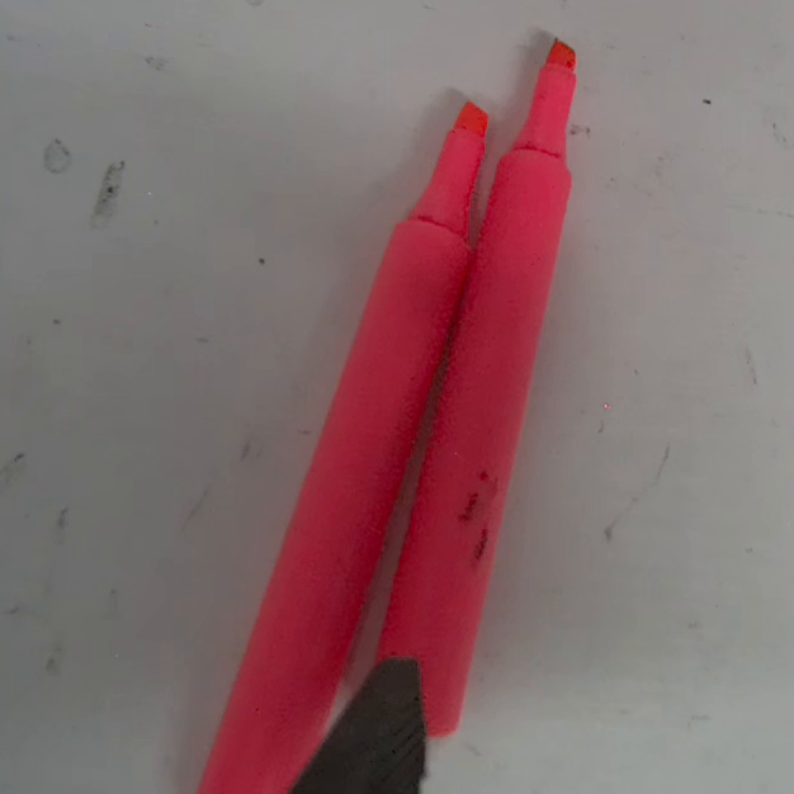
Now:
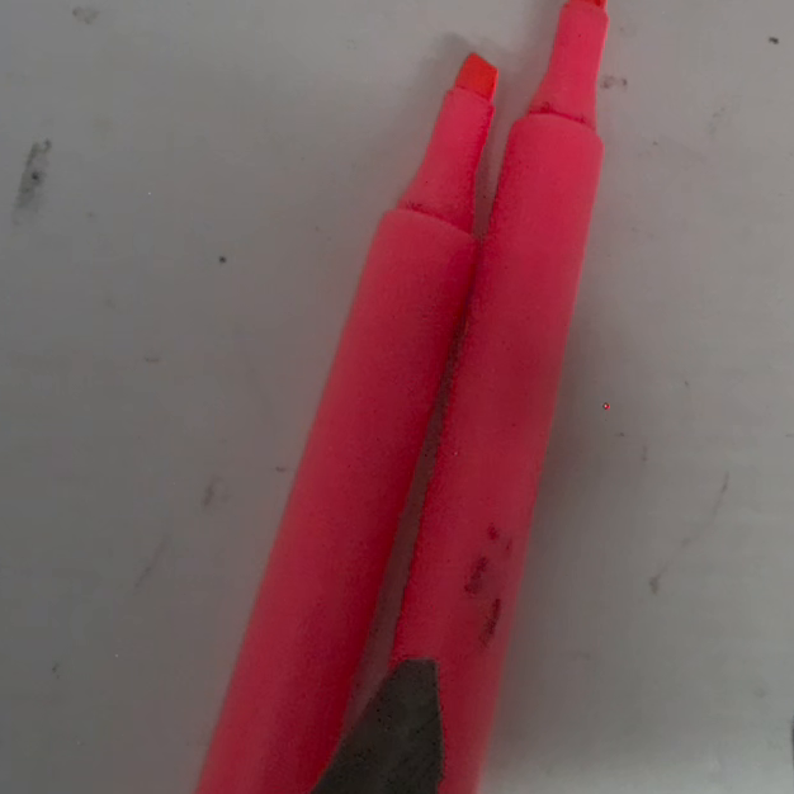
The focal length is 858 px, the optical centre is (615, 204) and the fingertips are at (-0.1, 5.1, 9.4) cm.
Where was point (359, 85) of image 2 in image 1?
[375, 126]
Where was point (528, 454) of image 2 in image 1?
[509, 422]
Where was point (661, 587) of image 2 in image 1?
[614, 536]
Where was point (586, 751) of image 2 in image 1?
[552, 670]
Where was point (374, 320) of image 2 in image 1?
[389, 308]
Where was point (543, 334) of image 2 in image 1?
[523, 326]
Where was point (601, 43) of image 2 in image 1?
[571, 98]
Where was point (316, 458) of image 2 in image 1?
[339, 418]
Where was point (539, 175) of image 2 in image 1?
[522, 198]
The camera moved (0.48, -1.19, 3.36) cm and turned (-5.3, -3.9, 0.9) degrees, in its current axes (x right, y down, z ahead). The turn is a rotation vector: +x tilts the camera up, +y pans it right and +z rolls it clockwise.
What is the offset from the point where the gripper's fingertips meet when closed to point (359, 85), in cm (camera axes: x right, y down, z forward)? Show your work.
Match in image 1: (375, 126)
Lens distortion: small
With the camera's turn undone = (375, 126) rotated by (5.3, 3.9, -0.9) degrees = (433, 50)
Shift in x = 433 - 359 = 74 px
Pixels from centre = 433 - 615 = -182 px
Depth = (focal length * move right - pixels from centre * move ahead) / shift = (858 * 0.48 - (-182) * 3.36) / 74 = (411.84 - (-611.52)) / 74 = 1023.36 / 74 = 13.8 cm
Right of the camera = (x - centre x) * depth / focal length = (359 - 615) * 13.8 / 858 = -4.1 cm
Down from the camera = (y - centre y) * depth / focal length = (85 - 204) * 13.8 / 858 = -1.9 cm
Offset = (right, down, depth) - fingertips = (-4.1, -1.9, 13.8) - (-0.1, 5.1, 9.4) = (-4.0, -7.0, 4.4) cm
Is that point where the fingertips would close? no
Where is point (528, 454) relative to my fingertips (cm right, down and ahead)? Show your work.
Match in image 1: (509, 422)
Lens distortion: small
With the camera's turn undone = (509, 422) rotated by (5.3, 3.9, -0.9) degrees = (572, 339)
Shift in y = 339 - 454 = -115 px
Pixels from centre = 339 - 204 = 135 px
Depth = (focal length * move down - pixels from centre * move ahead) / shift = (858 * (-1.19) - 135 * 3.36) / (-115) = (-1021.02 - 453.6) / (-115) = -1474.62 / (-115) = 12.8 cm
Right of the camera ~ -1.3 cm
Down from the camera ~ 3.5 cm
Offset = (right, down, depth) - fingertips = (-1.3, 3.5, 12.8) - (-0.1, 5.1, 9.4) = (-1.2, -1.6, 3.4) cm
Is that point where the fingertips would close? no
